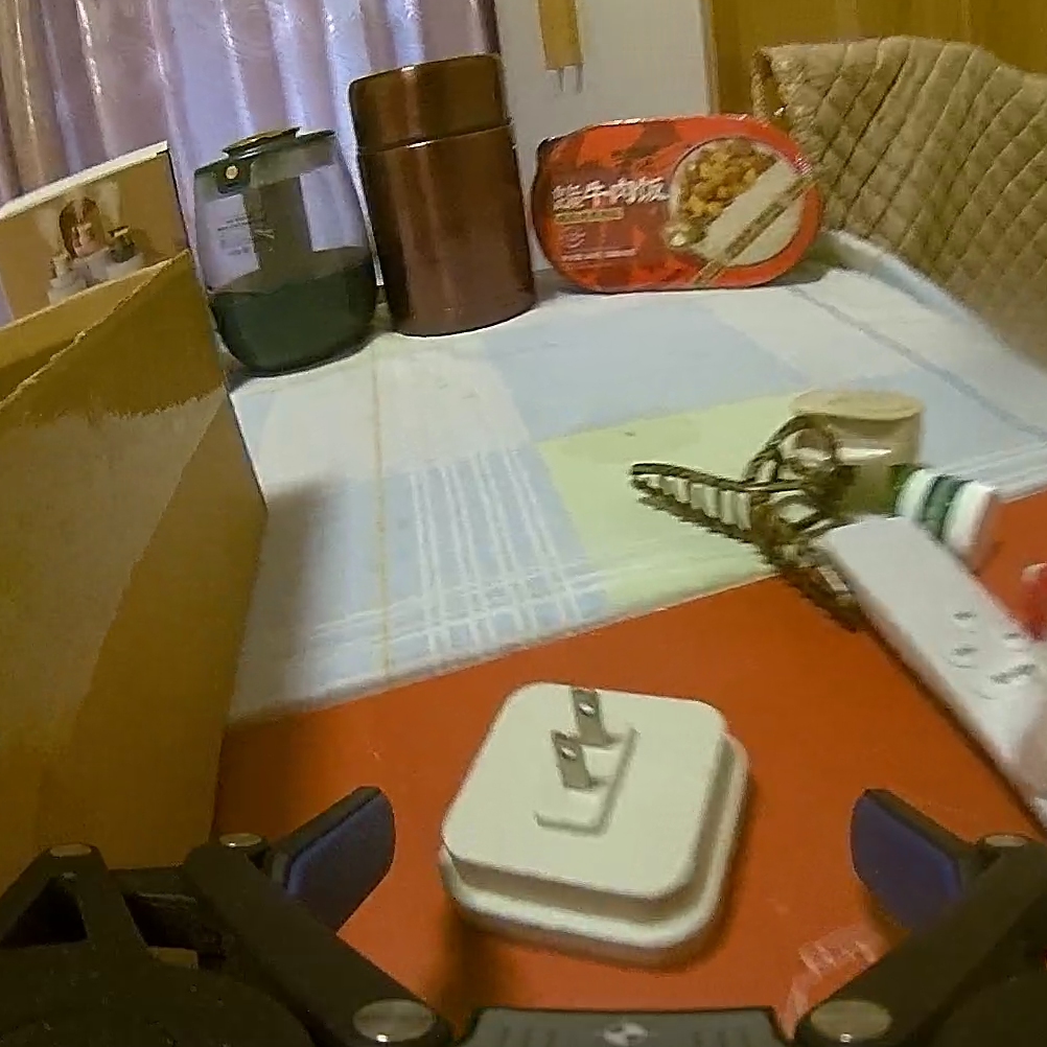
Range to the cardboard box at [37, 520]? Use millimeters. approximately 130 mm
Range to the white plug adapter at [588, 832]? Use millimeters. approximately 157 mm
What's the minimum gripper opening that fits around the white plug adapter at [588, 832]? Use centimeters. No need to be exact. approximately 6 cm
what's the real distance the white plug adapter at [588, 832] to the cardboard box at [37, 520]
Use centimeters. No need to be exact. approximately 14 cm
